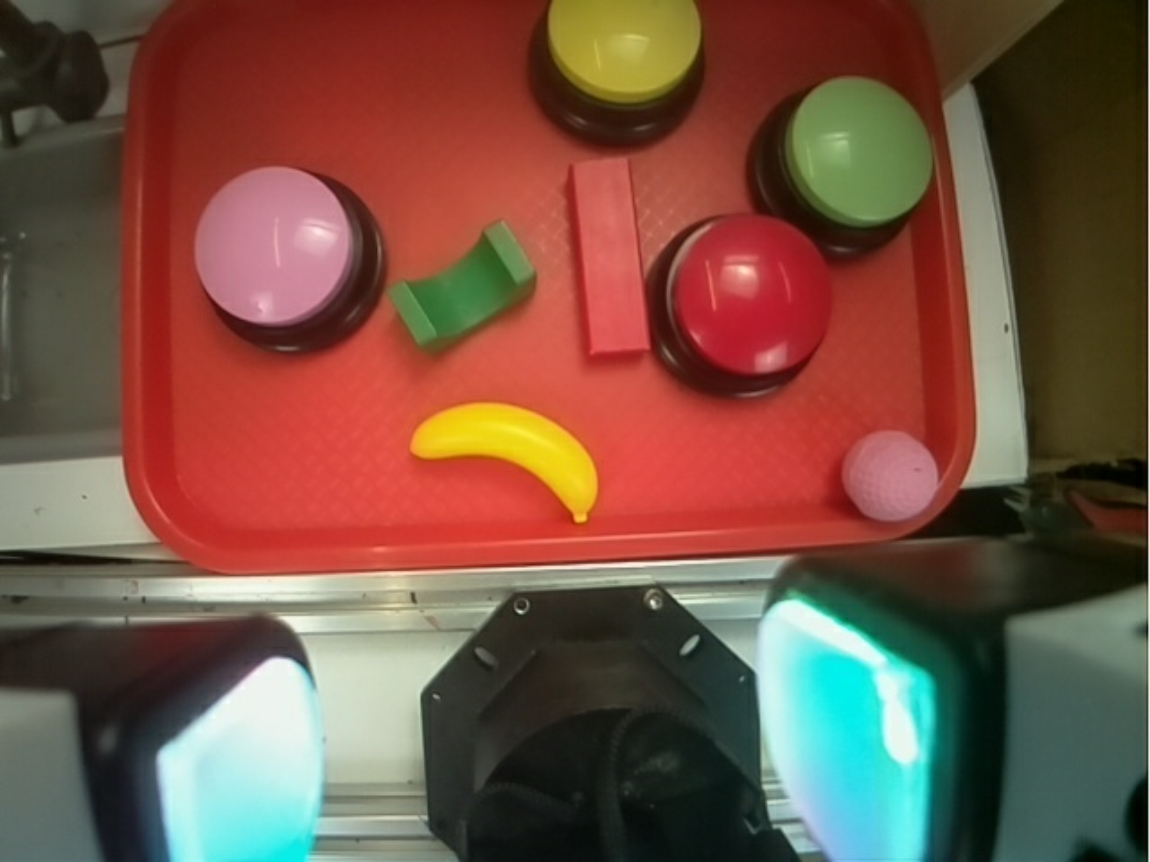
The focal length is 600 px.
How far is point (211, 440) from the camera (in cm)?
28.1
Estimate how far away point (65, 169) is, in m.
0.29
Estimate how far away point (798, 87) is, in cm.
29.7
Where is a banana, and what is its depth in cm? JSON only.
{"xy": [505, 449], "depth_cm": 26.1}
